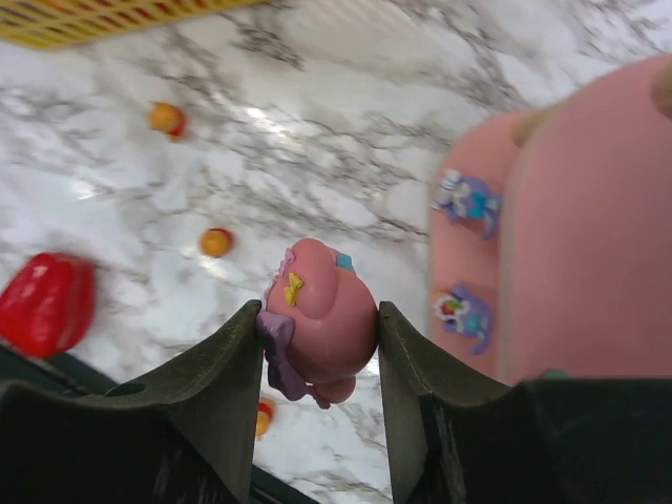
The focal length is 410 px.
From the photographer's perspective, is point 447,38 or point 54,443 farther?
point 447,38

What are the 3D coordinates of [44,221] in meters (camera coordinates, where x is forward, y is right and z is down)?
(0.412, -0.297, -0.034)

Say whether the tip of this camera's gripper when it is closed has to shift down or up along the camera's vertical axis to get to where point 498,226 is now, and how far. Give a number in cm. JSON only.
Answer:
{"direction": "up", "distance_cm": 4.1}

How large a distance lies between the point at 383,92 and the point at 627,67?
22.1cm

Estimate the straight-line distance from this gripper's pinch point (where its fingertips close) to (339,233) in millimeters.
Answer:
275

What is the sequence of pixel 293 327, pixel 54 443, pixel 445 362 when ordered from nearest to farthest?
pixel 54 443 < pixel 445 362 < pixel 293 327

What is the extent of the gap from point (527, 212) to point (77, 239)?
0.416 metres

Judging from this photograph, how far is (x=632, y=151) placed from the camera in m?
0.223

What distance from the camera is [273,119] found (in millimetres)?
403

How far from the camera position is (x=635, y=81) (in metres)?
0.217

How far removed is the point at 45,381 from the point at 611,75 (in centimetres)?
56.5

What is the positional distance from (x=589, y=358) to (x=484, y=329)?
0.316 feet

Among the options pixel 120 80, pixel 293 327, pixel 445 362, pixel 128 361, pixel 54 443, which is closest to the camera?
pixel 54 443

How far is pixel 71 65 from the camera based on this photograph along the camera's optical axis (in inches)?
15.36

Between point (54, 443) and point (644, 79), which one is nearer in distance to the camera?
point (54, 443)

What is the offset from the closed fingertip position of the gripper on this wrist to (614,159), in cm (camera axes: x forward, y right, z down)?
(7.4, 15.7, -7.2)

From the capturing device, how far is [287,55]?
0.394 m

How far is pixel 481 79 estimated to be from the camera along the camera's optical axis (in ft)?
1.319

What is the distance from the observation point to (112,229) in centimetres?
41.5

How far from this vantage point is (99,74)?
1.286ft

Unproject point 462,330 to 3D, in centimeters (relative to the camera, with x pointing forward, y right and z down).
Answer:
(36.3, 10.9, 6.7)

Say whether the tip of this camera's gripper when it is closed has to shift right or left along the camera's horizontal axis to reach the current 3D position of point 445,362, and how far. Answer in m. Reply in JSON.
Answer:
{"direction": "right", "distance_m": 0.029}

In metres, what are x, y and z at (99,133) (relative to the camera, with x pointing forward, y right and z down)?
(0.400, -0.235, -0.118)

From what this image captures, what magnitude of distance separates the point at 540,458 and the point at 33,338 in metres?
0.441

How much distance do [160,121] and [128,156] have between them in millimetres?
73

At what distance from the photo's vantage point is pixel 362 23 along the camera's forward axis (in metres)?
0.391
